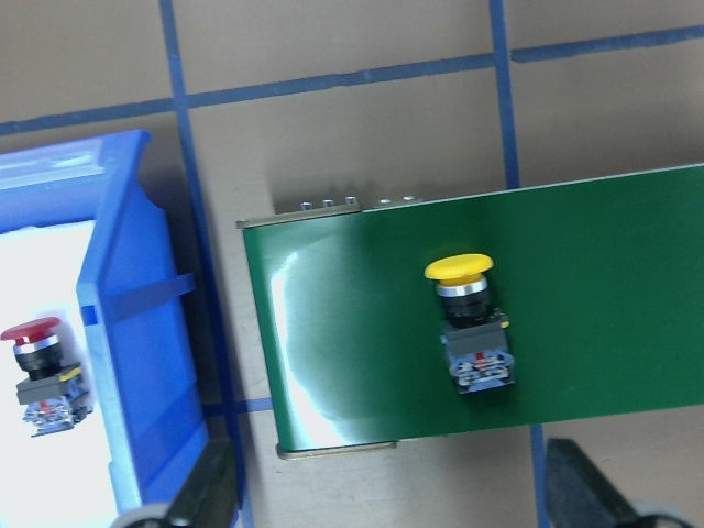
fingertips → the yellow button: 159 mm
